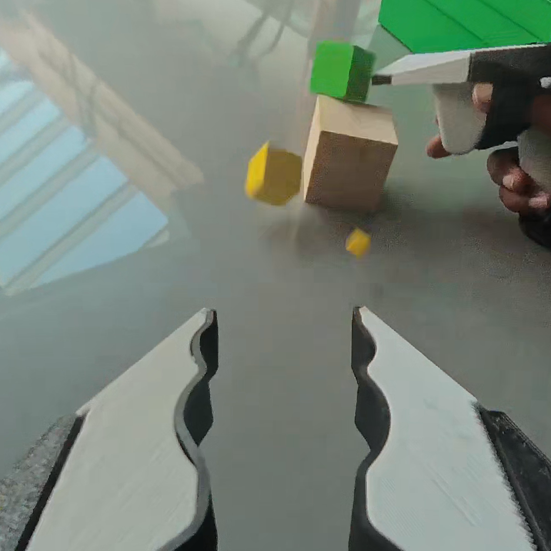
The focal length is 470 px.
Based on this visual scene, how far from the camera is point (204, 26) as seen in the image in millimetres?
546

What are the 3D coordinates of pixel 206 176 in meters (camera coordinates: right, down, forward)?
(-0.046, -0.064, 0.344)

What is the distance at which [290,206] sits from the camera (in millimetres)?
336

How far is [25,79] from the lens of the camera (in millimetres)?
401

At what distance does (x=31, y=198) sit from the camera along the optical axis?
11.72 inches

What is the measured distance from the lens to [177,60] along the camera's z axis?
0.47 meters

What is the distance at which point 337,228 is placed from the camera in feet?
1.07

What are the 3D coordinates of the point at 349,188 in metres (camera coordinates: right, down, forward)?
(0.051, -0.055, 0.334)

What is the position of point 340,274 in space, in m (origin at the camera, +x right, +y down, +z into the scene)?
(0.040, 0.002, 0.291)

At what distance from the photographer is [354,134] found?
0.31 meters

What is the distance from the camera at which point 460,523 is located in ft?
0.21

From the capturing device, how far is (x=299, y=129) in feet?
1.37
